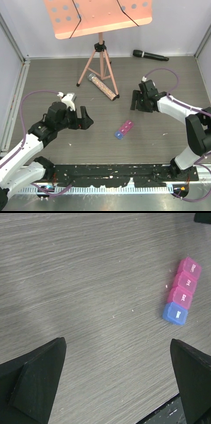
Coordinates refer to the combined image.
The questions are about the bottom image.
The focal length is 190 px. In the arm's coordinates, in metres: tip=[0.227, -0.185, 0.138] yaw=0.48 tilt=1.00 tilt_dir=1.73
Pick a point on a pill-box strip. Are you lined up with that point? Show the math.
Pill-box strip: pixel (181, 290)
Where the gripper would land if lowered straight down: (77, 336)
Offset right in the image ≈ 0.168 m
Offset up in the image ≈ 0.076 m
Image right, in the arm's axes = (cos(yaw), sin(yaw)) = (cos(0.48), sin(0.48)) = (0.887, 0.462)
Image up, in the arm's axes = (-sin(yaw), cos(yaw)) = (-0.462, 0.887)
Move = offset right × image right + offset up × image up = 0.168 × (0.887, 0.462) + 0.076 × (-0.462, 0.887) = (0.114, 0.145) m
New position = tip + move = (0.227, -0.185) + (0.114, 0.145) = (0.341, -0.040) m
Distance to move = √(0.114² + 0.145²) = 0.184 m
Lined up (within 0.02 m)? 0.184 ≥ 0.02, so no
